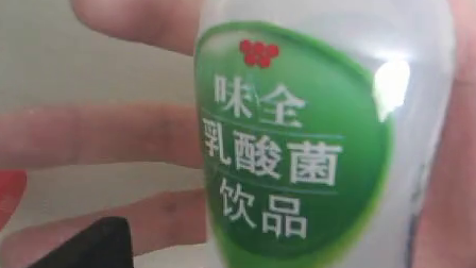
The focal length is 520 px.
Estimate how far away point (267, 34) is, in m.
0.098
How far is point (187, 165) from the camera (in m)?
0.161
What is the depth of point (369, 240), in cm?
11.3
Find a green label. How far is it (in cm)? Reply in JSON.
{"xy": [296, 138], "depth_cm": 10.1}
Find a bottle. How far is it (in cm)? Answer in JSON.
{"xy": [325, 55], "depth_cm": 9.6}
